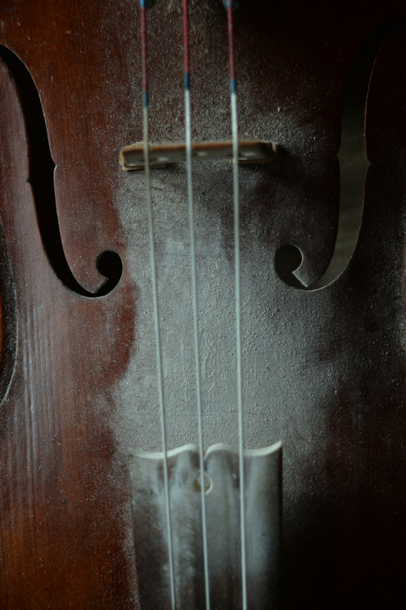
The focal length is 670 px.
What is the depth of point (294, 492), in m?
0.183
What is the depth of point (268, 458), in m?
0.163
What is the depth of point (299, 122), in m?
0.180
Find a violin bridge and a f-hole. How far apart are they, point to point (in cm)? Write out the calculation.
Violin bridge: pixel (197, 152), depth: about 16.9 cm
F-hole: pixel (346, 166), depth: about 18.8 cm
Difference in the image plane: about 4.2 cm
Depth difference = 18.8 - 16.9 = 1.9 cm
Straight-line distance = sqrt(difference in the image plane^2 + depth difference^2) = sqrt(4.2^2 + 1.9^2) = 4.6 cm
